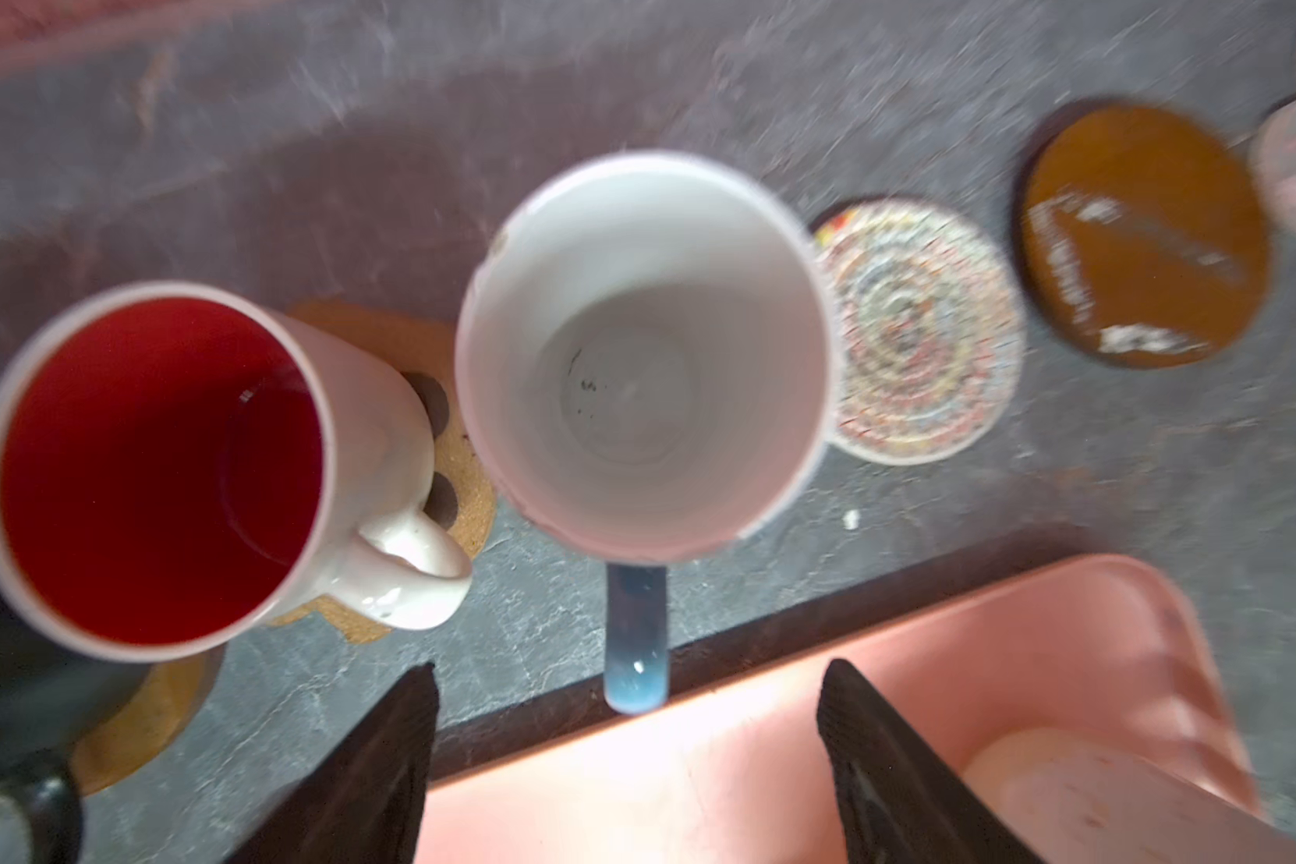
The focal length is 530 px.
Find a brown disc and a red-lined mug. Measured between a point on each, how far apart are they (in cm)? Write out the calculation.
Brown disc: at (1141, 215), depth: about 22.4 cm
Red-lined mug: at (127, 472), depth: about 15.9 cm
Gap across the image: about 38.0 cm
Depth gap = 22.4 - 15.9 = 6.5 cm
Distance = sqrt(gap across the image^2 + depth gap^2) = sqrt(38.0^2 + 6.5^2) = 38.6 cm
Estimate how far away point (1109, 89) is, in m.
0.243
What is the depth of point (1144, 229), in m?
0.223
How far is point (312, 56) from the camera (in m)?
0.233
